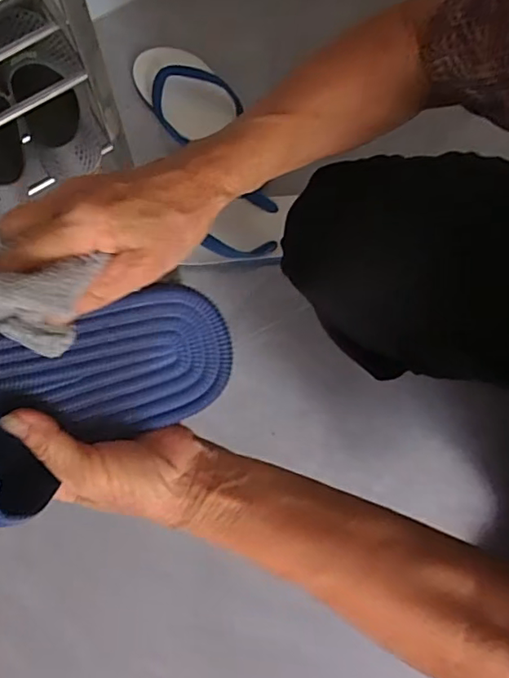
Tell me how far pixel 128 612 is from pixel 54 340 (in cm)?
46.9

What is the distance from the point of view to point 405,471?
66.6 cm

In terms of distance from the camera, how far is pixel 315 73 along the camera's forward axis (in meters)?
0.322

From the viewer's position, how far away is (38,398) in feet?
1.005

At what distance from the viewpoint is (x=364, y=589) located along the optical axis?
32.7 cm

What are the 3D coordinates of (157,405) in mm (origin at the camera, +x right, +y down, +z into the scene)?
(-61, 35, 326)

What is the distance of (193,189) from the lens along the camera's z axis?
10.70 inches

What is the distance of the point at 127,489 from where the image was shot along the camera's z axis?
0.992ft

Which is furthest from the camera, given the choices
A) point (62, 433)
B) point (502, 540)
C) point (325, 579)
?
point (502, 540)

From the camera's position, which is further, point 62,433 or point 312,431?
point 312,431

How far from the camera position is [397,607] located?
326 millimetres

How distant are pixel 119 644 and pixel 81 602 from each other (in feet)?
0.186

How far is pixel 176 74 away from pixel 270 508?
553mm

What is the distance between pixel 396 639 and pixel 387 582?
0.026 meters

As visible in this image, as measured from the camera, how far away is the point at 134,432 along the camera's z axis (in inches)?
12.77

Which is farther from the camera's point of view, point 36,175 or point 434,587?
point 36,175

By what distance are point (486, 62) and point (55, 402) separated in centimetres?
29.4

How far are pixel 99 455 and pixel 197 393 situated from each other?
2.64 inches

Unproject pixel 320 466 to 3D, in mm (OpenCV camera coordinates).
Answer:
(57, 128, 662)

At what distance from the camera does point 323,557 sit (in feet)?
1.082

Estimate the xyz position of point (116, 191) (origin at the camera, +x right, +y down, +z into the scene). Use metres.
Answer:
(-0.070, -0.074, 0.255)

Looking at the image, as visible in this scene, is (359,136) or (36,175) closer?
(359,136)

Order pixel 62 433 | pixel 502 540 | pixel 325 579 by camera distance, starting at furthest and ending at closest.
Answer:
pixel 502 540, pixel 325 579, pixel 62 433
